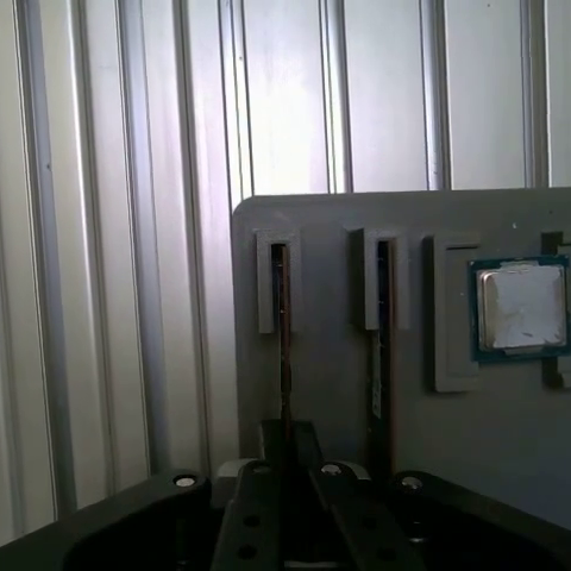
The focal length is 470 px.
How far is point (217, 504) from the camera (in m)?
0.11
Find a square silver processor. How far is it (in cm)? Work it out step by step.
Pixel: (520, 294)
Endpoints: (520, 262), (523, 352)
Apparent size = sqrt((523 - 520)**2 + (352 - 262)**2) = 90 px
Physical size ~ 3.3 cm
Depth = focal length * physical size / apparent size = 470 * 3.3 / 90 = 17.2 cm
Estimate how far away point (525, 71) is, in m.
0.18
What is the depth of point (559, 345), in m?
0.17
